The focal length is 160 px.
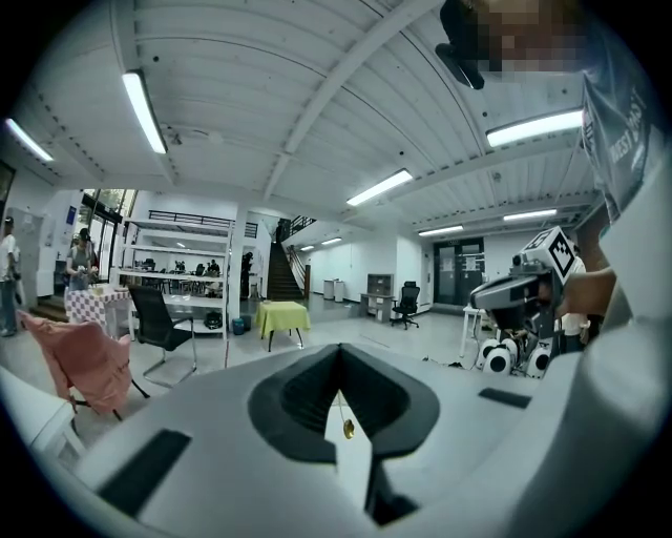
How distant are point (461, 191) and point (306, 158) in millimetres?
2895

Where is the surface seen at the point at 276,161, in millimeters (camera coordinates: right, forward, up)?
(-934, 2052, 1608)

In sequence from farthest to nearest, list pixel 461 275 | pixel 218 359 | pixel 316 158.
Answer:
pixel 461 275 > pixel 316 158 > pixel 218 359

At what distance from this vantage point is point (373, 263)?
462.3 centimetres

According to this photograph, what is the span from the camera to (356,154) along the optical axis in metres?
1.932

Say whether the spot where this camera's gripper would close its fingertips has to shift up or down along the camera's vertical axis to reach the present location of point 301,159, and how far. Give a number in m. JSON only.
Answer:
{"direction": "up", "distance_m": 1.470}

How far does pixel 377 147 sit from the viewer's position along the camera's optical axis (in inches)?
69.24

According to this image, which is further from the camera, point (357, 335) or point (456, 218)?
point (456, 218)

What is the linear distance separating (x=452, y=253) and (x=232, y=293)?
6436mm

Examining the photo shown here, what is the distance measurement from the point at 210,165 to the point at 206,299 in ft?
7.504

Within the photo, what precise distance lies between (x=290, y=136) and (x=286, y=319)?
2.455 metres

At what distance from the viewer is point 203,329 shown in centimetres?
192.5

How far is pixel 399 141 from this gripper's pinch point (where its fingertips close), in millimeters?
2326

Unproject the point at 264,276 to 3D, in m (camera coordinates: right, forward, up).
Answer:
(-2.397, 4.830, -0.324)

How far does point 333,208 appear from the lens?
12.237 feet

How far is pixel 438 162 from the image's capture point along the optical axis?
182.5cm

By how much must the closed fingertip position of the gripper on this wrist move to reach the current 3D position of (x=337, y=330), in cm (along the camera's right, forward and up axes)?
(-2.0, 313.6, -131.2)

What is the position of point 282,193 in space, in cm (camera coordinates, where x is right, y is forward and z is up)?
(-115.6, 304.2, 153.4)

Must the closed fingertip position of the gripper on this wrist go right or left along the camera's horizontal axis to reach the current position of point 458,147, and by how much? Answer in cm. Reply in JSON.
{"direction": "right", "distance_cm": 154.5}

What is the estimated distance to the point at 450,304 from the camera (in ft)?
15.654

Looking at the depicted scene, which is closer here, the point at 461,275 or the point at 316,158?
the point at 316,158

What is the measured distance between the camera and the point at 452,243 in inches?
190.92

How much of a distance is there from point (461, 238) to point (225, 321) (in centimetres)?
657.2

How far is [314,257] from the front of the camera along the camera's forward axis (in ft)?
23.459

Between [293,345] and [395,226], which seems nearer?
[293,345]

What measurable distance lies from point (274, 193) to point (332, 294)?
153.45 inches

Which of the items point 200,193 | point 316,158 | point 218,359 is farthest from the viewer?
point 200,193
